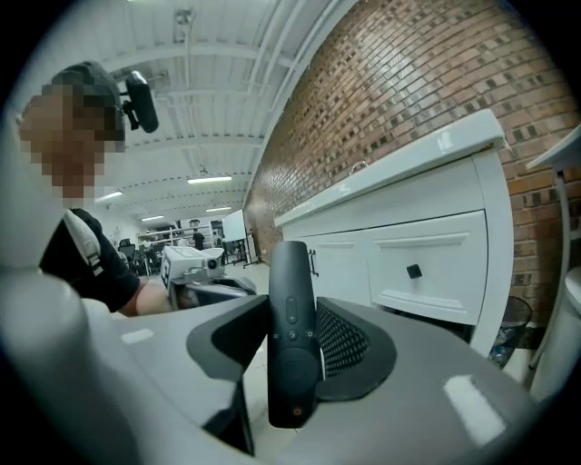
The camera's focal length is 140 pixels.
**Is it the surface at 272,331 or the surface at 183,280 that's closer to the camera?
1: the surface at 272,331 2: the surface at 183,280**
1

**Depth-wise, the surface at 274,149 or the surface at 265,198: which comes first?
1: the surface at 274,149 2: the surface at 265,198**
1

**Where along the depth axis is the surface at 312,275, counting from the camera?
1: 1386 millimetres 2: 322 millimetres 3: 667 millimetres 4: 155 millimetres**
3

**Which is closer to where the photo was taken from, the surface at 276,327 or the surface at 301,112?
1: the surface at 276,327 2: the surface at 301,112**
1

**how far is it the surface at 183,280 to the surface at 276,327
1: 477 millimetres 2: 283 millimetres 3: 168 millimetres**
3

